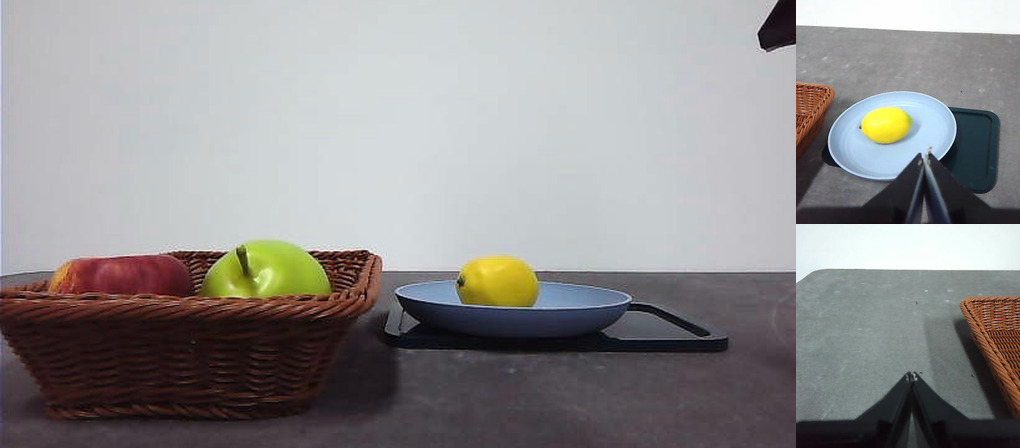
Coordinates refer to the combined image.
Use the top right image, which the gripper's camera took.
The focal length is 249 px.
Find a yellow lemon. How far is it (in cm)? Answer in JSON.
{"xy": [885, 124], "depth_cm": 36.3}
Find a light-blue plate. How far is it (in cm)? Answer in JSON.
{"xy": [933, 124], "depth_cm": 41.9}
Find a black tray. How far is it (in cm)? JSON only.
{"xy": [975, 146], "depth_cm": 38.9}
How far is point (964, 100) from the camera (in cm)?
48.8
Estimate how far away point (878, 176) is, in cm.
34.6
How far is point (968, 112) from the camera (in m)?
0.448
